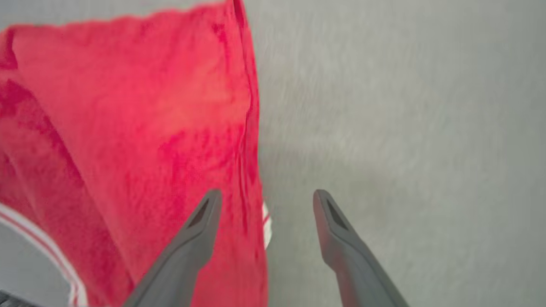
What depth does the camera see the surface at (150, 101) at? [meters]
Around 0.211 meters.
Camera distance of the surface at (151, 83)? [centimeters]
About 21.5 centimeters.
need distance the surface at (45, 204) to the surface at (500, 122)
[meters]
About 0.420 meters.
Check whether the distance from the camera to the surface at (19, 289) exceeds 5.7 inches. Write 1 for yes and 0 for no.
1
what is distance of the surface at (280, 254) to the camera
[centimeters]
The camera is 19.8 centimeters from the surface at (280, 254).
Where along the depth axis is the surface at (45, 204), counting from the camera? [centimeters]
I'd say 18.5 centimeters.
